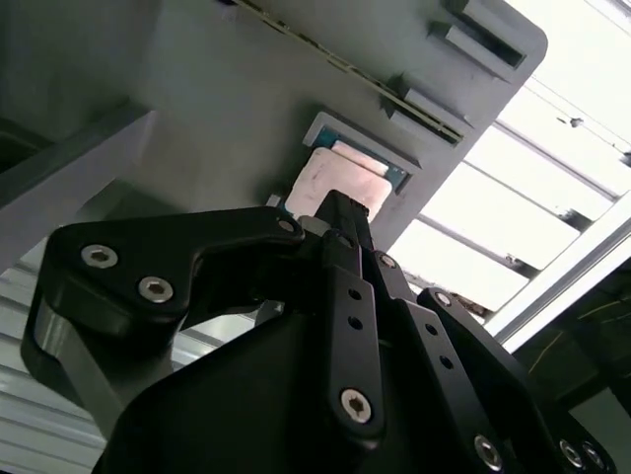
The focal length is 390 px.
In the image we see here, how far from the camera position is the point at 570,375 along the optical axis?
4.741 ft

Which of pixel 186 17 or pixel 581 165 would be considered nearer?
pixel 186 17

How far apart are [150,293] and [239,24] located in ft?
0.456

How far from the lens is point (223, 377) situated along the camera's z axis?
6.8 cm

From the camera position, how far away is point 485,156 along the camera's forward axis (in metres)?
0.199

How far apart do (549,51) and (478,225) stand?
0.300 feet

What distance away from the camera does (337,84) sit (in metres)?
0.178

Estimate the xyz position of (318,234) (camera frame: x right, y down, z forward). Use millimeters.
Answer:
(2, 0, 136)

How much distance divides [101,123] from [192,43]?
0.173ft

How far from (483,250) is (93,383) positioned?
0.705ft

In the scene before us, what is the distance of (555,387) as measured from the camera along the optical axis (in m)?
1.487

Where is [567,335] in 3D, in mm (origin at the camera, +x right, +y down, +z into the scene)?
(868, 346, 1323)

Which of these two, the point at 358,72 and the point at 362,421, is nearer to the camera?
the point at 362,421

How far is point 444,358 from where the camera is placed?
0.286ft

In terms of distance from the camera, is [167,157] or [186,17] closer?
[186,17]

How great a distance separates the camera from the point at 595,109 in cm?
18.5

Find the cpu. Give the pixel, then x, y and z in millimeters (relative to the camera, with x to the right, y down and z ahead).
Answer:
[340,179], at (13, -26, 187)

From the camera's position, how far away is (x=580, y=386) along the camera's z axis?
4.843 ft
